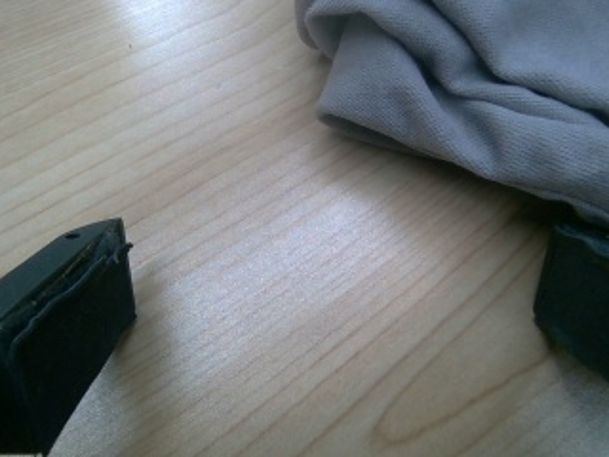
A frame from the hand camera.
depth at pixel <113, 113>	11.9 centimeters
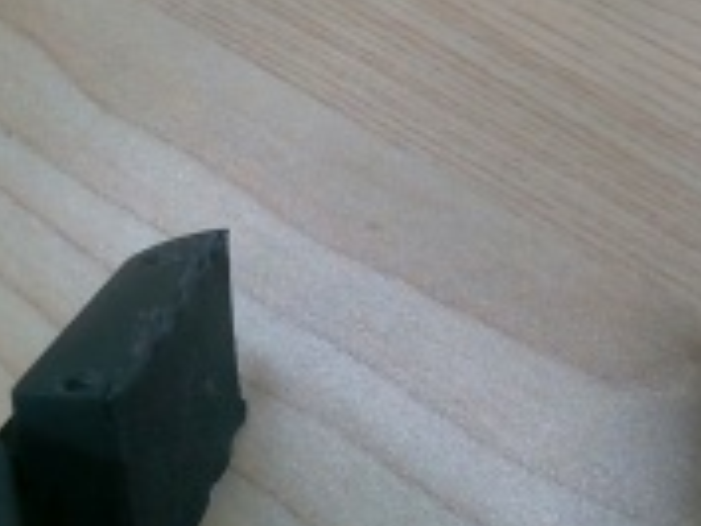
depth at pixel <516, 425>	10.5 centimeters
